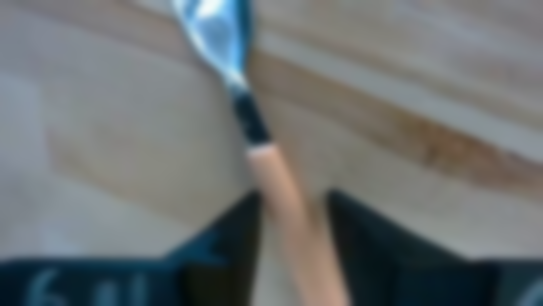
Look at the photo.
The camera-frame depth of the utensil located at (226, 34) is 82 millimeters.
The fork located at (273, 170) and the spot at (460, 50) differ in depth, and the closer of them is the spot at (460, 50).
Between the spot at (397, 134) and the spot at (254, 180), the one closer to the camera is the spot at (397, 134).
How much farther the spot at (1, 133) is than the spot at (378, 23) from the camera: 53 millimeters.
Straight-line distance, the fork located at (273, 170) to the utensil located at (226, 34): 46 millimeters.
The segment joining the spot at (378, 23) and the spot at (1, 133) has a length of 168 millimeters.
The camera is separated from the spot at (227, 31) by 81 millimeters.
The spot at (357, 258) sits 79 millimeters from the camera.
